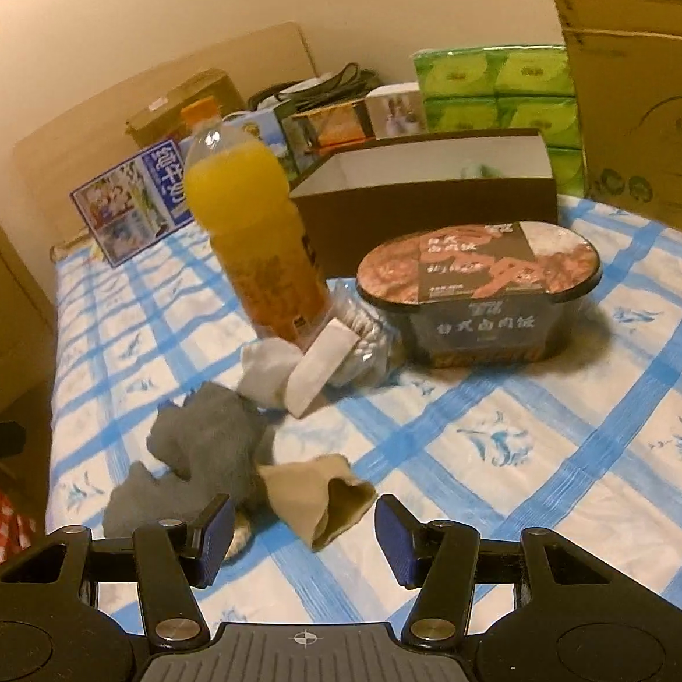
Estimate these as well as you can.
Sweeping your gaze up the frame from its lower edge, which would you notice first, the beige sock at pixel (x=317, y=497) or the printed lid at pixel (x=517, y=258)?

The beige sock.

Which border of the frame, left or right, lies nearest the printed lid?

Right.

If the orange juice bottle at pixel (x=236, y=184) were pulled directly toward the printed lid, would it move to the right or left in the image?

Right.

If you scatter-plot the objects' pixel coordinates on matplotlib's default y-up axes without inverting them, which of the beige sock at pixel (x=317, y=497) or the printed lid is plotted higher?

The beige sock.

